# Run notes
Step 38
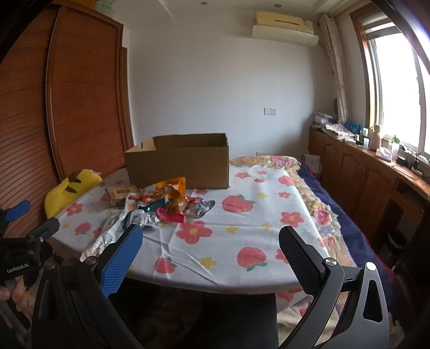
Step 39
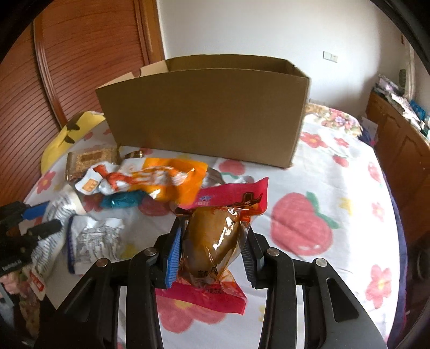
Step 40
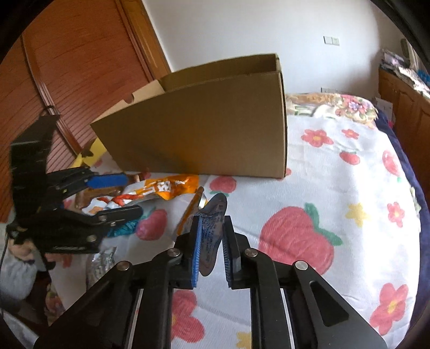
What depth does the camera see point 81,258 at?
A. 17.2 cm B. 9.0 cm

A

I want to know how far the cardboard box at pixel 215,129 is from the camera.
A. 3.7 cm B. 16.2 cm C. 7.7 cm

B

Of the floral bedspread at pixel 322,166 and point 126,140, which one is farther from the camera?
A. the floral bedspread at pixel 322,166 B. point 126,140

B

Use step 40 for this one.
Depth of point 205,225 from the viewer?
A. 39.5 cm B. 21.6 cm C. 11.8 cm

C

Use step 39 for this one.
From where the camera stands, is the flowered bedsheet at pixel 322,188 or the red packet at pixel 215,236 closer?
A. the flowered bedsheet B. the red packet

B

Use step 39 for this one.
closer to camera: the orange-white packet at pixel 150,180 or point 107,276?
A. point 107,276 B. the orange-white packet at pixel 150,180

A

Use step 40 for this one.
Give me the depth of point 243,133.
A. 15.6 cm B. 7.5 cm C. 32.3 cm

A

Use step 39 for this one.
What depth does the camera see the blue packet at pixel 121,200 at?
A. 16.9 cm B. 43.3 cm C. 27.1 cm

A

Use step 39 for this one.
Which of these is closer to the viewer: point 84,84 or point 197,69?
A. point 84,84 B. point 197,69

B

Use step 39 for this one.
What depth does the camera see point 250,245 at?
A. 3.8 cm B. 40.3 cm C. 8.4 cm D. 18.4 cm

C

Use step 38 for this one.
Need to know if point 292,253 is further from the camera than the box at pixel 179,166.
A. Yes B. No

B

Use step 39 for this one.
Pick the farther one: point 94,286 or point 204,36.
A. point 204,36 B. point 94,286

A

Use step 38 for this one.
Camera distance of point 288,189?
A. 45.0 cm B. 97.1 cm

A

